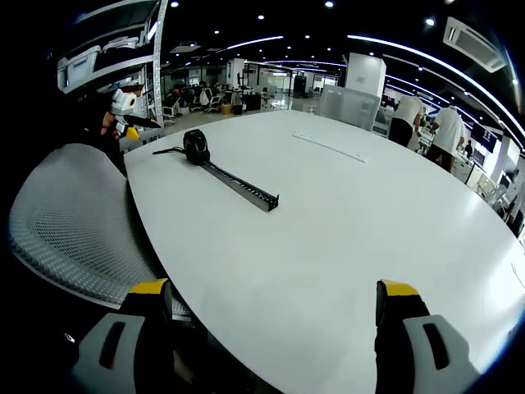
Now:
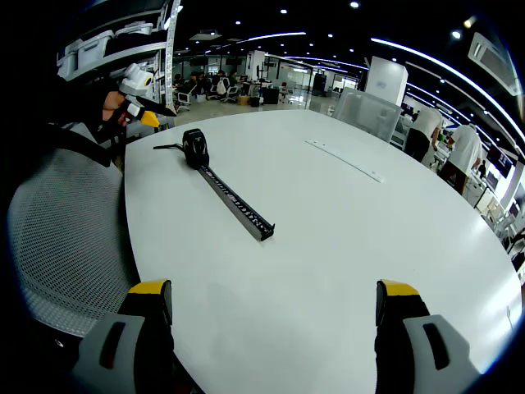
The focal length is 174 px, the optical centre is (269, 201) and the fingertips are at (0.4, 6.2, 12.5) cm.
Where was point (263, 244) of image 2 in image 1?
[270, 213]
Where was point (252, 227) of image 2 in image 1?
[258, 201]
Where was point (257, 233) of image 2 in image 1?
[264, 205]
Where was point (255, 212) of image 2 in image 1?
[259, 189]
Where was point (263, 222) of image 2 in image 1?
[268, 195]
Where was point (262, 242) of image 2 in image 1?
[269, 212]
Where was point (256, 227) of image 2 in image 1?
[263, 201]
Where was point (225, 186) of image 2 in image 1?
[229, 174]
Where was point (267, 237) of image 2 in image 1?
[273, 207]
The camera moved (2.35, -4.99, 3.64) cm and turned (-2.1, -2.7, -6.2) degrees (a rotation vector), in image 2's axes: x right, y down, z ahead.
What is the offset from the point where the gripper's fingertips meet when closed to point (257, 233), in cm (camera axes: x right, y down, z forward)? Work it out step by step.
In image 1: (264, 205)
Lens distortion: small
Without the rotation = (264, 205) rotated by (2.1, 2.7, 6.2) degrees = (272, 199)
Disparity in y = 199 - 233 = -34 px
Pixels from centre = 199 - 201 = -2 px
Depth = (focal length * move down - pixels from centre * move ahead) / disparity = (174 * (-4.99) - (-2) * 3.64) / (-34) = (-868.26 - (-7.28)) / (-34) = -860.98 / (-34) = 25.3 cm
Right of the camera ~ -1.6 cm
Down from the camera ~ 4.7 cm
Offset = (right, down, depth) - fingertips = (-1.6, 4.7, 25.3) - (0.4, 6.2, 12.5) = (-2.0, -1.5, 12.8) cm
Would the fingertips close on that exact spot? no
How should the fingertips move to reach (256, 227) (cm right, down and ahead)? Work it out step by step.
In image 1: (263, 201)
Lens distortion: small
Without the rotation = (263, 201) rotated by (2.1, 2.7, 6.2) degrees = (272, 194)
Disparity in y = 194 - 227 = -33 px
Pixels from centre = 194 - 201 = -7 px
Depth = (focal length * move down - pixels from centre * move ahead) / disparity = (174 * (-4.99) - (-7) * 3.64) / (-33) = (-868.26 - (-25.48)) / (-33) = -842.78 / (-33) = 25.5 cm
Right of the camera = (x - centre x) * depth / focal length = (256 - 269) * 25.5 / 174 = -1.9 cm
Down from the camera = (y - centre y) * depth / focal length = (227 - 201) * 25.5 / 174 = 3.8 cm
Offset = (right, down, depth) - fingertips = (-1.9, 3.8, 25.5) - (0.4, 6.2, 12.5) = (-2.3, -2.4, 13.0) cm
Would the fingertips close on that exact spot? no
